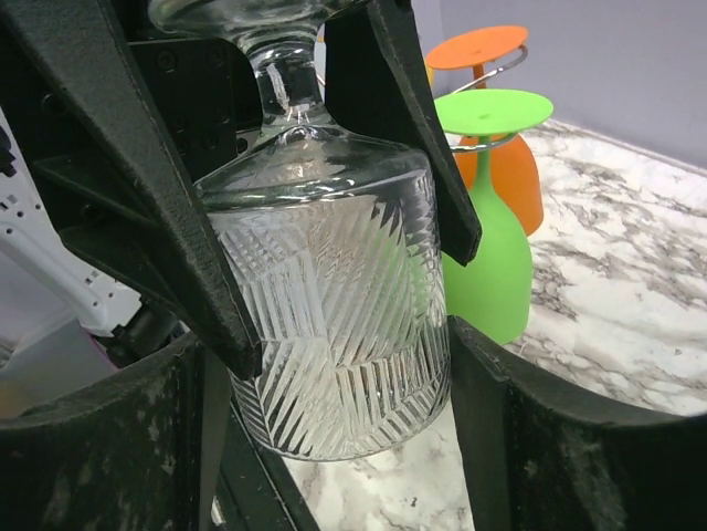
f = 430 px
Depth estimate for the spot at pixel (33, 392), please. Measure in m. Format: JSON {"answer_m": 0.663}
I need the actual distance from the spot at pixel (194, 313) to the spot at pixel (182, 18), not the on-screen one. Measure in m. Format: JSON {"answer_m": 0.068}
Depth estimate for the spot at pixel (214, 246), please. Measure in m. Format: JSON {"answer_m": 0.096}
Seen from the camera, which is farther off, the spot at pixel (182, 18) or the spot at pixel (0, 346)? Format: JSON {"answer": "spot at pixel (0, 346)"}
Pick the nearer of the spot at pixel (194, 313) and the spot at pixel (519, 328). Format: JSON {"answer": "spot at pixel (194, 313)"}
